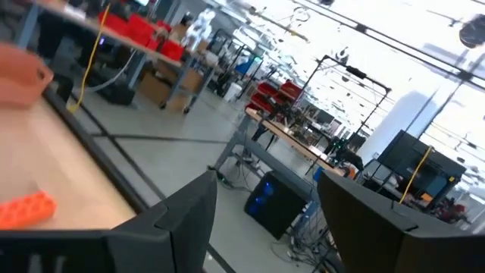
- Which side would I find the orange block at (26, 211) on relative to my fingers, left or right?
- left
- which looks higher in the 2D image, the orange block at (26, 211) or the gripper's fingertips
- the gripper's fingertips
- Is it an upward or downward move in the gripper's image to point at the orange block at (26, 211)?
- down
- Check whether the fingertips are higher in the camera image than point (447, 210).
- yes
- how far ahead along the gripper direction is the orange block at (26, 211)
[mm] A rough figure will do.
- 154 mm
